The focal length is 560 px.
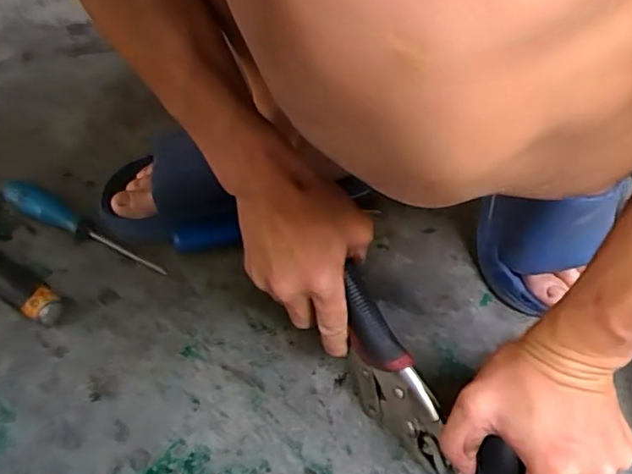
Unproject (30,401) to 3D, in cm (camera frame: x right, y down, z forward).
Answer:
(-21.2, 12.2, 42.8)

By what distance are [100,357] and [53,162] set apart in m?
0.26

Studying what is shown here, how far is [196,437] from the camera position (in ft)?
1.37

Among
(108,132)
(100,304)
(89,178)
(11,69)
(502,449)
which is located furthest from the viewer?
(11,69)

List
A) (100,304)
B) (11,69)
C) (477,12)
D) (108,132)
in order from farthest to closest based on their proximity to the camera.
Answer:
(11,69) → (108,132) → (100,304) → (477,12)

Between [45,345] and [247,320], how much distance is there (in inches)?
6.34

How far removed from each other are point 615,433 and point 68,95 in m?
0.68

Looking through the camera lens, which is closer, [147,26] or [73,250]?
[147,26]

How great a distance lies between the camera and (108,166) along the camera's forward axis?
24.44 inches

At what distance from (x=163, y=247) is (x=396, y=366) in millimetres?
249

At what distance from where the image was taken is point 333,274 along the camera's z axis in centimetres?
38.4

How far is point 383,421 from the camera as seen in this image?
0.43m

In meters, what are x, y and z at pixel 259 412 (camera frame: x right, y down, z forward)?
(-0.043, 0.134, 0.436)

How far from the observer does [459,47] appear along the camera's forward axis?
11.7 cm

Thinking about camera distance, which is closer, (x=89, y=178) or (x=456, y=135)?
(x=456, y=135)

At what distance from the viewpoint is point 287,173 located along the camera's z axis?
0.38 metres

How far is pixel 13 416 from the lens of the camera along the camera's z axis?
42.0 centimetres

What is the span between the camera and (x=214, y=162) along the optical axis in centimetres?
38.7

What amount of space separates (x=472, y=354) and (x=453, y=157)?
14.79 inches

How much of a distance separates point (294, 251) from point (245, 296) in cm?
14.1

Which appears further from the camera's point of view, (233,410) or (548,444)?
(233,410)

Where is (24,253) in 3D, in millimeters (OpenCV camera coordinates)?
(-262, 14, 515)

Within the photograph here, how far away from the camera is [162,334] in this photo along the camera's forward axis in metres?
0.48
